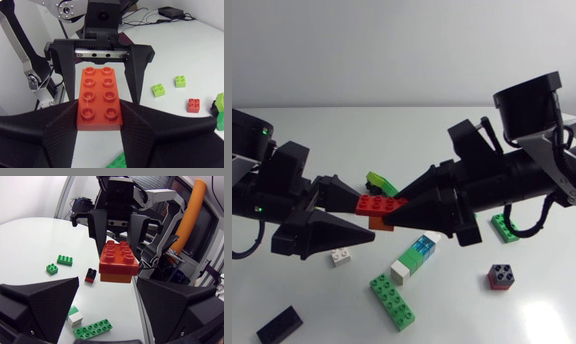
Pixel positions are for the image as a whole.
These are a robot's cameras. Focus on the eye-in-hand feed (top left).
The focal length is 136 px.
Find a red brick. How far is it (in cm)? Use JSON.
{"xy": [98, 97], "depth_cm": 10.4}
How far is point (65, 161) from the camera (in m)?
0.061
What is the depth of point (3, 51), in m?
1.241
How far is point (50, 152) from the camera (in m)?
0.043
